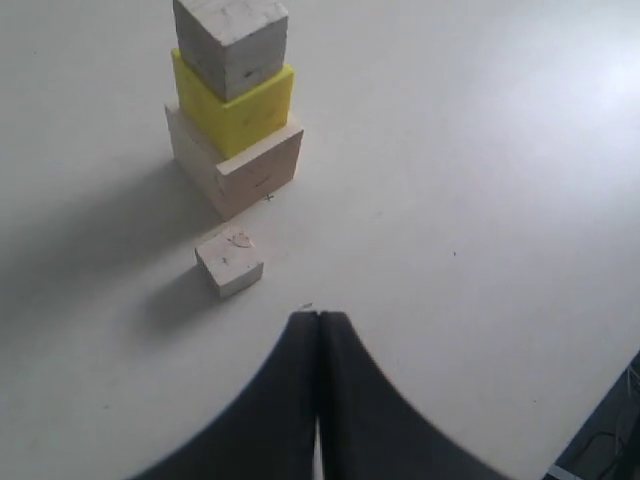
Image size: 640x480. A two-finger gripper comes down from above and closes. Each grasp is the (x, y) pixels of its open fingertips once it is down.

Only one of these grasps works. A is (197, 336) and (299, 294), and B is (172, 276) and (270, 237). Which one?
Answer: B

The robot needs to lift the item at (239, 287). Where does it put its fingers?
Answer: [[195, 287], [261, 249]]

